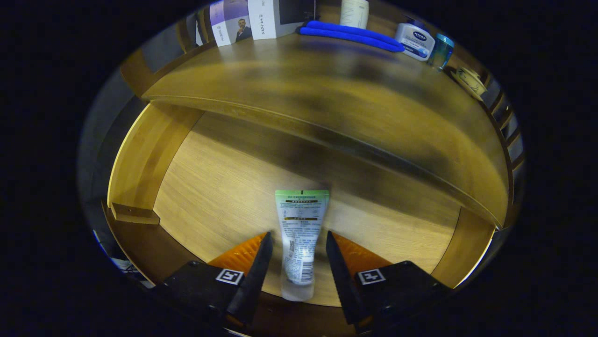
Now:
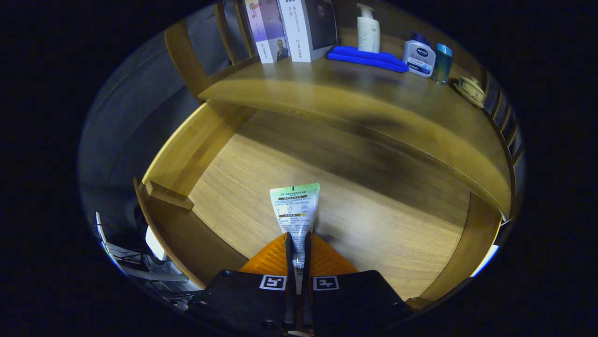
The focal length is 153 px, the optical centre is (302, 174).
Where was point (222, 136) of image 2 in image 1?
[175, 137]
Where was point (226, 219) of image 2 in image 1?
[193, 236]
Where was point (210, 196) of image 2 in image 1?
[172, 209]
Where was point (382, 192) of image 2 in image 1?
[366, 197]
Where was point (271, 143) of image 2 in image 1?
[229, 141]
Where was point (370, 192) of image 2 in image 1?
[352, 198]
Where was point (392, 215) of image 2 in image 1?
[378, 222]
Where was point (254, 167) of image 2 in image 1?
[212, 173]
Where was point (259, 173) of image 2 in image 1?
[217, 180]
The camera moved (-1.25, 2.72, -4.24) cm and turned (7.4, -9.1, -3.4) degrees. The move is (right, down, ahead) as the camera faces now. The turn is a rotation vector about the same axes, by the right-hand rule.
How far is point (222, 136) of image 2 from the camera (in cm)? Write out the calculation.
In image 1: (175, 137)
Lens distortion: too large to triangulate
Estimated depth ≈ 23.9 cm
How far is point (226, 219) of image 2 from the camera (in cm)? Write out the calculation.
In image 1: (193, 236)
Lens distortion: too large to triangulate
Estimated depth ≈ 19.5 cm
